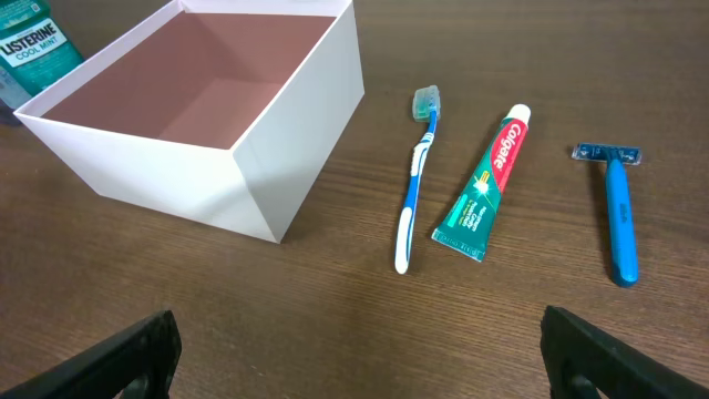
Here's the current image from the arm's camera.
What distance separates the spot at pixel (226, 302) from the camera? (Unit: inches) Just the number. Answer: 9.4
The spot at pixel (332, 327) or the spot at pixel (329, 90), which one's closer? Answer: spot at pixel (332, 327)
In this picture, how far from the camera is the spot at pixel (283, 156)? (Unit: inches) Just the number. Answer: 9.6
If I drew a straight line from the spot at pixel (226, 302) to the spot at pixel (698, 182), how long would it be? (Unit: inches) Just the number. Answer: 13.1
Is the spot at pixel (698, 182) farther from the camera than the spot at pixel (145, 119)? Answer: Nope
